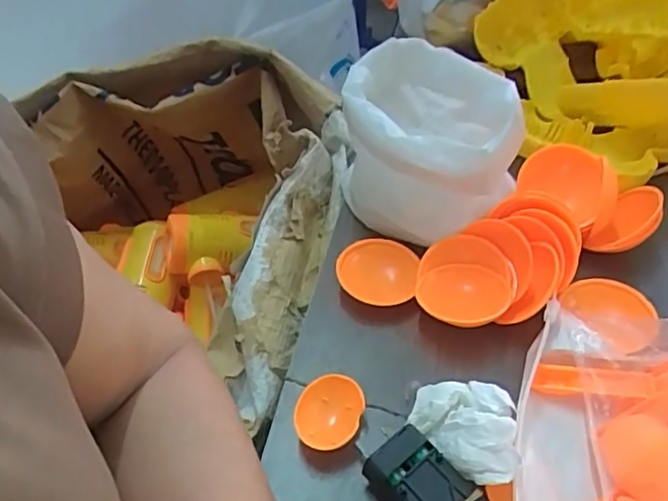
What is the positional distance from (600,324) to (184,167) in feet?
1.72

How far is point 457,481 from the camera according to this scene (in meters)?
0.27

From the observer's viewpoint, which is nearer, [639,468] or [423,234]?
[639,468]

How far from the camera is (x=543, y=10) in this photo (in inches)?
21.43

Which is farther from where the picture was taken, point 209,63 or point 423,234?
point 209,63

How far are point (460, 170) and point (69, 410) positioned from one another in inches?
9.25

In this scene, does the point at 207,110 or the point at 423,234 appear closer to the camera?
the point at 423,234

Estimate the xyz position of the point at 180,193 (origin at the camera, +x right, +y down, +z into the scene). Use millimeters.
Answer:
(-194, -72, 742)

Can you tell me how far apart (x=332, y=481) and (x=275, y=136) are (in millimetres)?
294

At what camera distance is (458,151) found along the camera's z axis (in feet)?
1.09

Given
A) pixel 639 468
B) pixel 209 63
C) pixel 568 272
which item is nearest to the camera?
pixel 639 468

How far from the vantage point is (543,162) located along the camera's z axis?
0.39 metres

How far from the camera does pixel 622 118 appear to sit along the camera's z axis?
471 mm

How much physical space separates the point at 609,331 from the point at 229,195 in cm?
44.7

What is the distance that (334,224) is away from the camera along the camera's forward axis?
17.51 inches

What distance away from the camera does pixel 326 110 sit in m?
0.50

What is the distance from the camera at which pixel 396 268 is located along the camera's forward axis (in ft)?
1.22

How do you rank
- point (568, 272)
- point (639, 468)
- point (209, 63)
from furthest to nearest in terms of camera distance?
point (209, 63), point (568, 272), point (639, 468)

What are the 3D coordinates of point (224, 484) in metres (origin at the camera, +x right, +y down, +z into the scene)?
(-0.045, 0.096, 0.241)

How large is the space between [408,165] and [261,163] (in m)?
0.33

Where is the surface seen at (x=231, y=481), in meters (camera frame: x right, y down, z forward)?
(-0.043, 0.096, 0.243)

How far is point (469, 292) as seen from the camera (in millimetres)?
354

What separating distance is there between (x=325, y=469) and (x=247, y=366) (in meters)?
0.09
